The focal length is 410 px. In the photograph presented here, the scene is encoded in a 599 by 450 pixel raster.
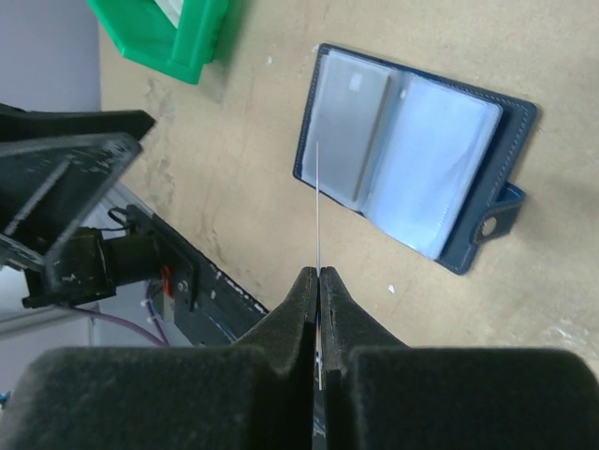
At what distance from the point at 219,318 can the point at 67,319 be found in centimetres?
53.7

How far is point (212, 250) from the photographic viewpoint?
466mm

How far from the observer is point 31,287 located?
0.446m

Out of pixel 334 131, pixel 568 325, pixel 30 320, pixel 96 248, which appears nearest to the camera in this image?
pixel 568 325

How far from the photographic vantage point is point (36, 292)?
44.7 cm

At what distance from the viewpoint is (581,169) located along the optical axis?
0.187 metres

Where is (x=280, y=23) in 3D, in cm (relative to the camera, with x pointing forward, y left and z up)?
(32.6, 1.5, 16.0)

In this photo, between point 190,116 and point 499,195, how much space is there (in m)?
0.347

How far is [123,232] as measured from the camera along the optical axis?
24.91 inches

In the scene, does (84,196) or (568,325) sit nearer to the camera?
(568,325)

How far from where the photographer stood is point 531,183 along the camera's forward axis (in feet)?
0.673

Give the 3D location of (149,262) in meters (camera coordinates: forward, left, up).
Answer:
(0.528, 0.191, -0.047)

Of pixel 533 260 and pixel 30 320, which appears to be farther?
pixel 30 320

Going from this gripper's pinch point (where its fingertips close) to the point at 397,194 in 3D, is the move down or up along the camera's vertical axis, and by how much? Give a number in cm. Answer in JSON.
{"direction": "up", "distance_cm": 3.7}

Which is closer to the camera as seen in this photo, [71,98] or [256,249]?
[256,249]

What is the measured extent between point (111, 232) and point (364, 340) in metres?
0.653

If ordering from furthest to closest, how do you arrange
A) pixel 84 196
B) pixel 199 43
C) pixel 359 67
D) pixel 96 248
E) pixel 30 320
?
pixel 30 320
pixel 96 248
pixel 199 43
pixel 359 67
pixel 84 196

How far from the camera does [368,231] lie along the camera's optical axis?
29.3 cm

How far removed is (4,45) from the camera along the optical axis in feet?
1.968

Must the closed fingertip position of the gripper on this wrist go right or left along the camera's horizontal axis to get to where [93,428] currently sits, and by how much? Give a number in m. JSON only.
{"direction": "left", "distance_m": 0.023}

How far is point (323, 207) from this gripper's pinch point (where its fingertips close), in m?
0.177

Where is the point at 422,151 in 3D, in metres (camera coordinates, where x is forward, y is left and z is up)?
(0.237, -0.073, 0.043)

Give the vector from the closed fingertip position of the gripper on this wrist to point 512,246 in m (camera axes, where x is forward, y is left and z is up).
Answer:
(0.068, -0.110, 0.006)

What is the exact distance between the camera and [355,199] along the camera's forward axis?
282 millimetres

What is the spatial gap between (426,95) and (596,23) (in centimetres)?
8.3

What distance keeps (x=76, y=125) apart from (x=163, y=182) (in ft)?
0.885

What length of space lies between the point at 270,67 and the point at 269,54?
1.1 cm
